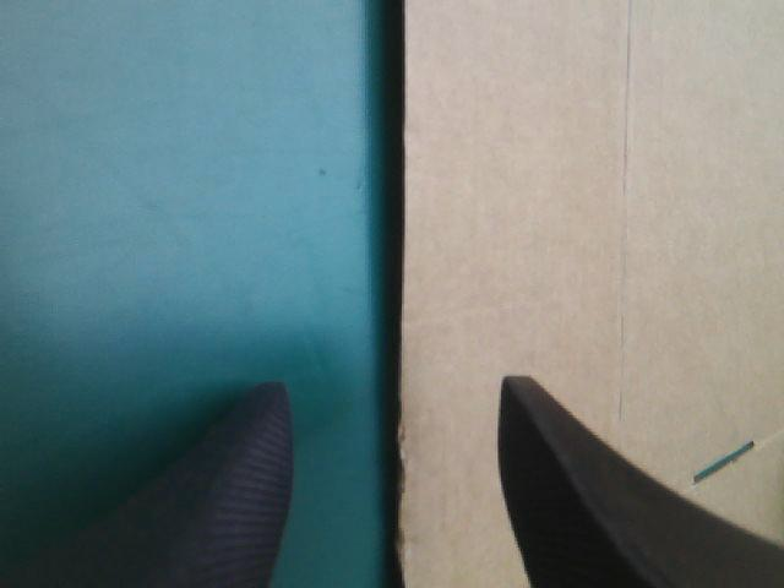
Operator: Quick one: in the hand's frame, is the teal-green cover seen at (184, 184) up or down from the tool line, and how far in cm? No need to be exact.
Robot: 5 cm up
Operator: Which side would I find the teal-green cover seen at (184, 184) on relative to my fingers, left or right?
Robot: left
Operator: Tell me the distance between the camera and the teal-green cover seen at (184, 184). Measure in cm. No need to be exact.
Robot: approx. 11 cm
